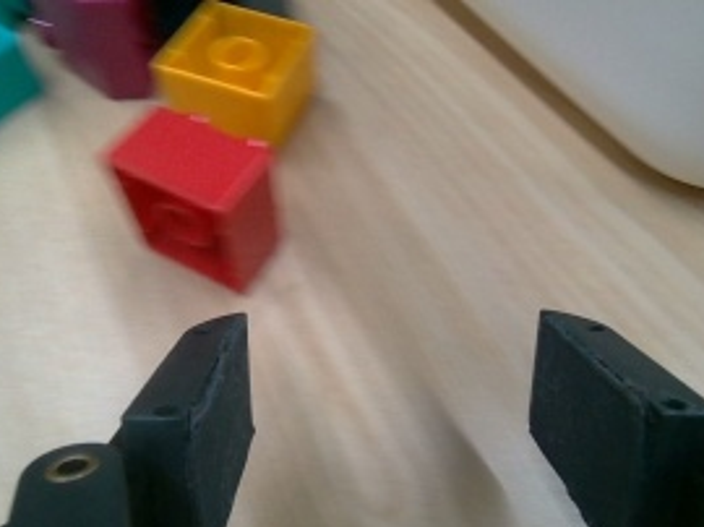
The true width of the red block at (191, 173) is 4 centimetres.
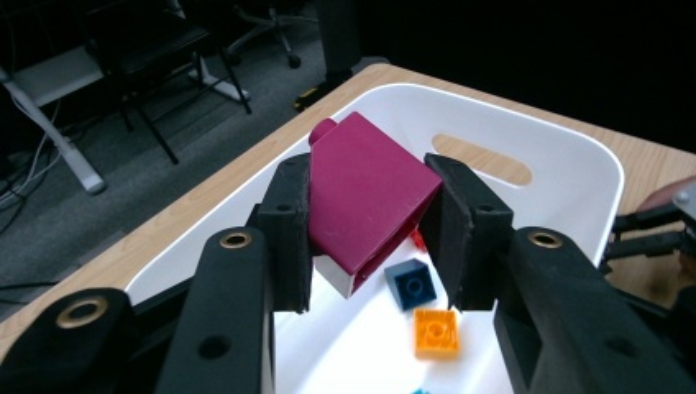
The true width of the orange block at (435, 332) is 3 centimetres.
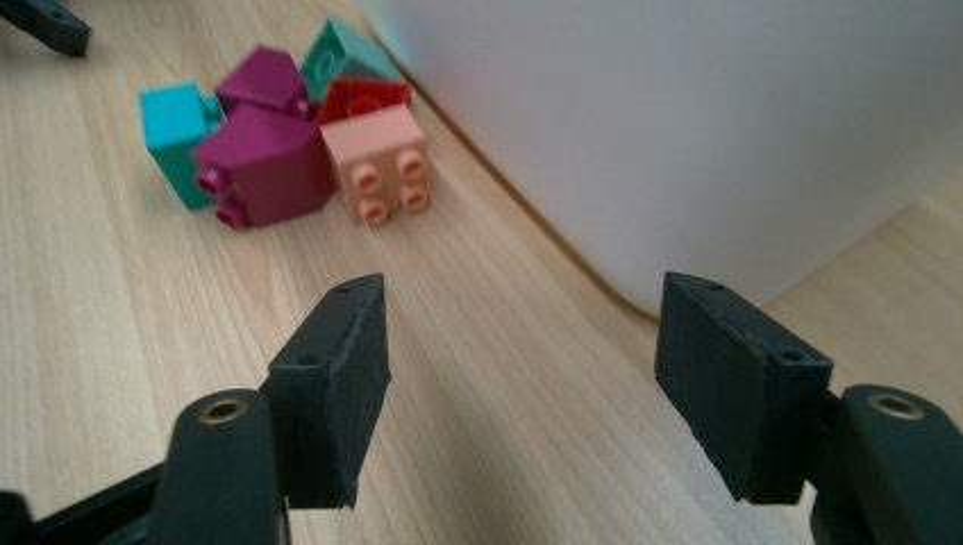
The true width of the pink block at (375, 141) is 3 centimetres.
